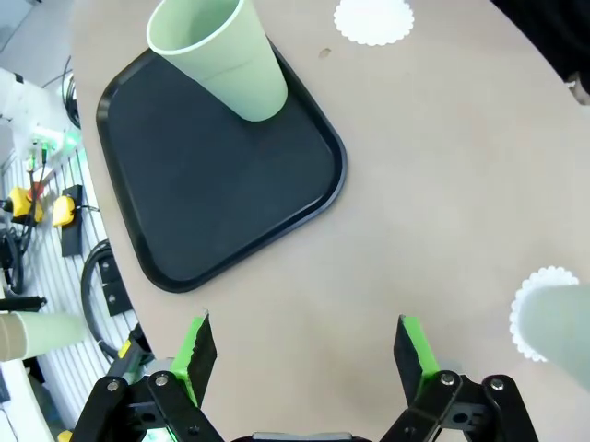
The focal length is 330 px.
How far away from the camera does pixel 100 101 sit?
0.410 meters

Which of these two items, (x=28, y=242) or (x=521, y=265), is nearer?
(x=521, y=265)

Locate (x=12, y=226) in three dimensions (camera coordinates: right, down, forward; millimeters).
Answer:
(-710, -17, 619)

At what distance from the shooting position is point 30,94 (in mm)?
503

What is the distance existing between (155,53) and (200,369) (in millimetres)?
458

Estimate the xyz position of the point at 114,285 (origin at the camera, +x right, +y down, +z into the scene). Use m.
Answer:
(-0.334, 0.096, 0.549)

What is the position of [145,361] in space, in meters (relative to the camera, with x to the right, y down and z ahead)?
(-0.261, 0.220, 0.508)

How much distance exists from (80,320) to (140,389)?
639mm

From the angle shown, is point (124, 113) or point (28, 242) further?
point (28, 242)

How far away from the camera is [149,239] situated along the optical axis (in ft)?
1.237

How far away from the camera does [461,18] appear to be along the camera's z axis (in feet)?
1.024

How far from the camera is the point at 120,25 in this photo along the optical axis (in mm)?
449

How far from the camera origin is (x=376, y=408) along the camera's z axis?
0.986 ft

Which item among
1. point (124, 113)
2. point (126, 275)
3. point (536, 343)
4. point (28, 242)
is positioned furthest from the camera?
point (28, 242)

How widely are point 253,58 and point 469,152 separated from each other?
226 mm

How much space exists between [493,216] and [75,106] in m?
0.798

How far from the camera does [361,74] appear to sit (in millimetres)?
335

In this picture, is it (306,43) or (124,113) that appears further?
(124,113)

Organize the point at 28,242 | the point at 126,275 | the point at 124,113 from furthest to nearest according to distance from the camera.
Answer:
the point at 28,242 > the point at 124,113 > the point at 126,275

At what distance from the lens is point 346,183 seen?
32.9cm

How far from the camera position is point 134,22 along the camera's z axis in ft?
1.441

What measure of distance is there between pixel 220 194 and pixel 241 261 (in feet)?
0.255

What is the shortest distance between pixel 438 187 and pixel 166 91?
35.6 cm
